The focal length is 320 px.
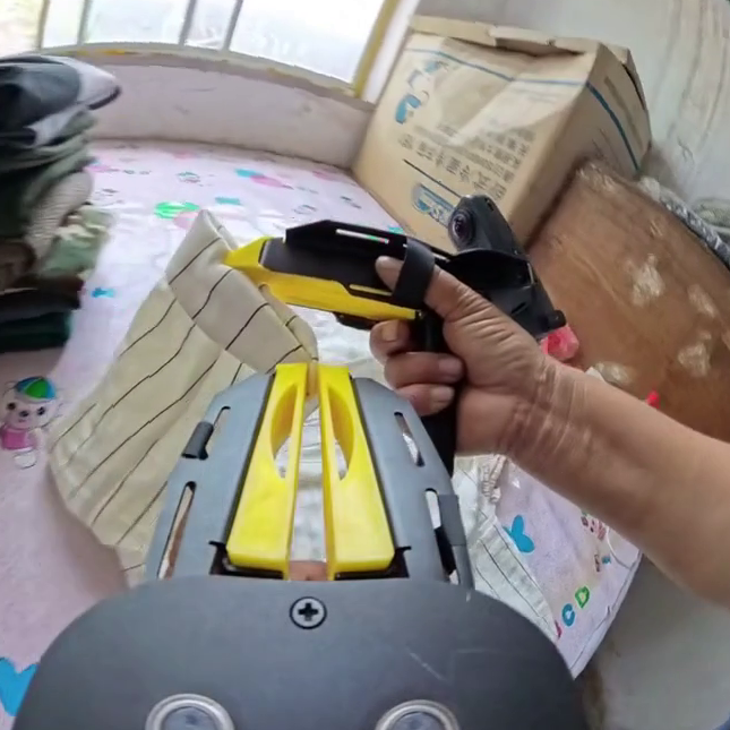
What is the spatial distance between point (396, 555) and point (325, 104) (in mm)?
1876

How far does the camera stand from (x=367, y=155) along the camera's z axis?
1426 mm

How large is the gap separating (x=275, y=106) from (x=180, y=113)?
0.476 meters

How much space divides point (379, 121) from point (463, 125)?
617mm

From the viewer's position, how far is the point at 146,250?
53.9 centimetres

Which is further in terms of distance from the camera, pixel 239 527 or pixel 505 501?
pixel 505 501

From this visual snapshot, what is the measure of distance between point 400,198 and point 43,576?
1.460 meters

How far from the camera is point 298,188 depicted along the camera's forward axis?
111.4 cm

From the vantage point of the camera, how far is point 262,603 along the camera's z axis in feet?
0.145

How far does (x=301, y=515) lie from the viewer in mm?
300

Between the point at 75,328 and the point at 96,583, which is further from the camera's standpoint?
the point at 75,328

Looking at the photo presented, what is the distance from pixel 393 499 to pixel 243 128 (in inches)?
71.30

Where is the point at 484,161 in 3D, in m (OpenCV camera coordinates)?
(0.399, -0.622, 0.856)

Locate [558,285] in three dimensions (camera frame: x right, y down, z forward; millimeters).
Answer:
(564, -223, 829)

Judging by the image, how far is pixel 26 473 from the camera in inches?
8.07

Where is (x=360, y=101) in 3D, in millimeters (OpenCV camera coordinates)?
(48, -1383, 1358)

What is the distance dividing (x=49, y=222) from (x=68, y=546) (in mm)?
393

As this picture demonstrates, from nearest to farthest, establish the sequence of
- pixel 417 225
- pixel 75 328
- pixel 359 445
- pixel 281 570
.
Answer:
pixel 281 570, pixel 359 445, pixel 75 328, pixel 417 225

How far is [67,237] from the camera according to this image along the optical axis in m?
0.279

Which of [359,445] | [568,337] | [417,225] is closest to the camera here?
[359,445]

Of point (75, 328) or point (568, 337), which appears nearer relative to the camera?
point (75, 328)

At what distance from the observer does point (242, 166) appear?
111.4cm

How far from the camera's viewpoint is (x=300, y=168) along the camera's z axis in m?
1.345
